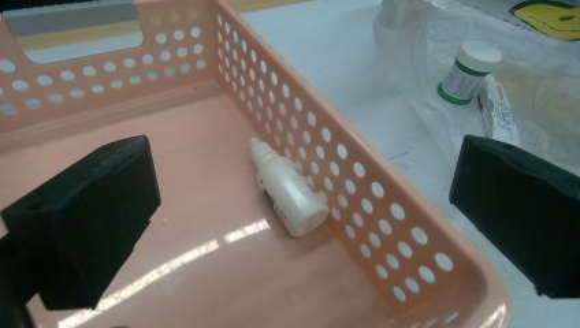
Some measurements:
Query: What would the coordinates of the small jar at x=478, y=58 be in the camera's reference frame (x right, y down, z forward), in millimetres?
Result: [183, -104, 288]
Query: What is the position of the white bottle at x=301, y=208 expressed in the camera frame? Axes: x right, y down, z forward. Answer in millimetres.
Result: [7, 28, 187]
